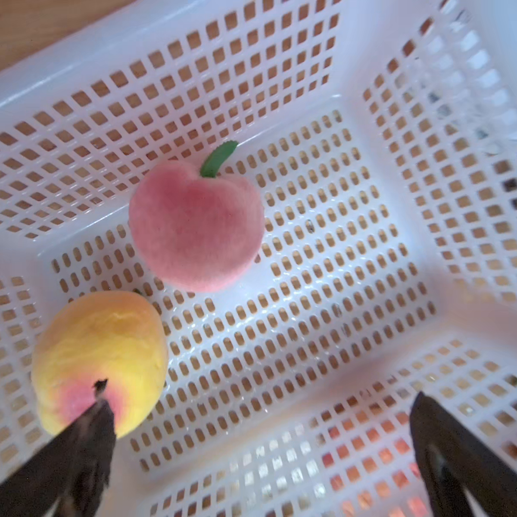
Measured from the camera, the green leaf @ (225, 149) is 219mm away.
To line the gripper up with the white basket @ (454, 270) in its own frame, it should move 151mm to the right and 21mm down.
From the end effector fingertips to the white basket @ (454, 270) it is 196mm.
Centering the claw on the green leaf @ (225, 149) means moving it 19mm to the left and 53mm up.
